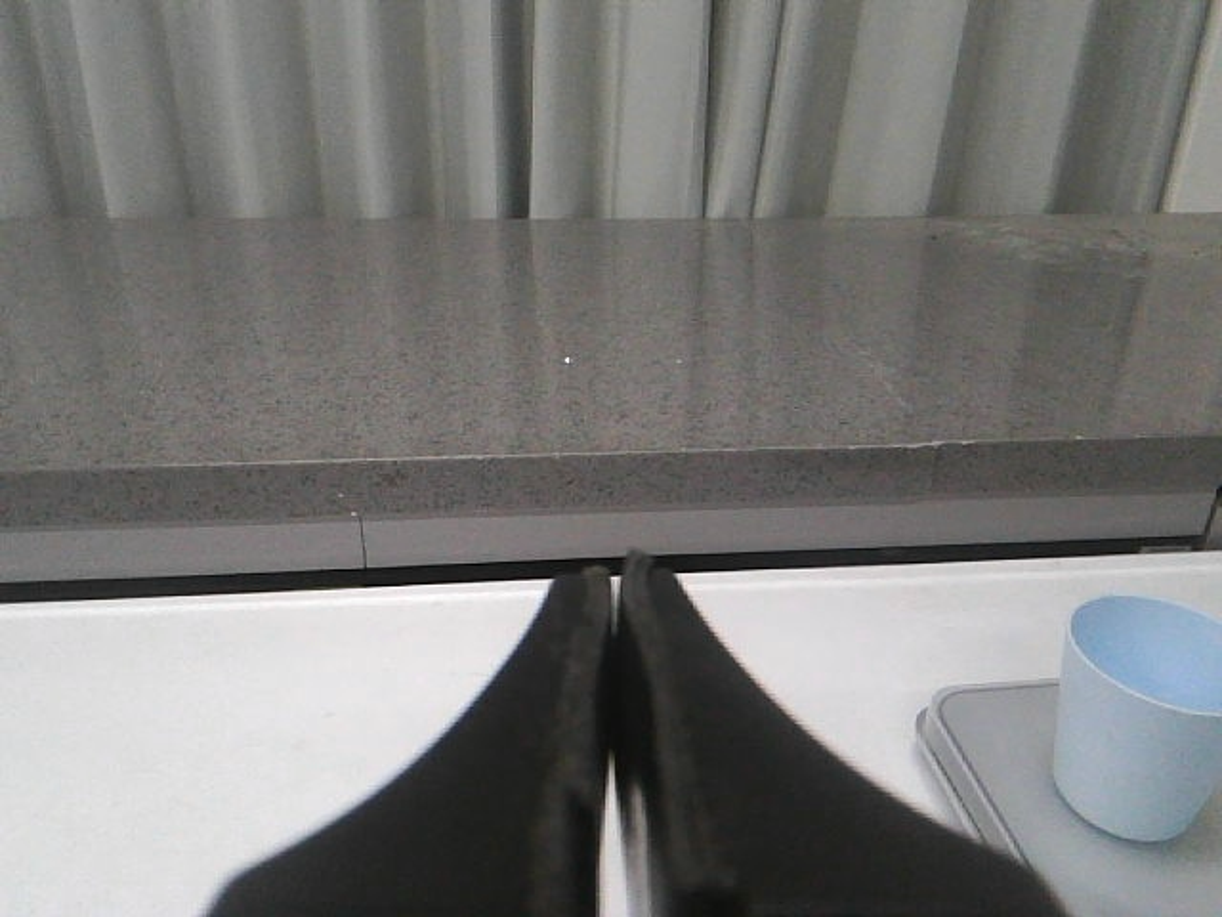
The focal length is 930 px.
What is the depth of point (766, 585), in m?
0.63
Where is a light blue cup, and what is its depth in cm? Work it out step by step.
Pixel: (1138, 707)
Edges: (1131, 839), (1152, 600)
Apparent size = √((1152 − 1131)² + (839 − 600)²) = 240 px
Real size ≈ 10.0 cm
Distance from the camera = focal length × real size / apparent size = 930 × 10.0 / 240 = 38.8 cm
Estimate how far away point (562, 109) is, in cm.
110.5
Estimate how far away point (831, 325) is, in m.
0.80
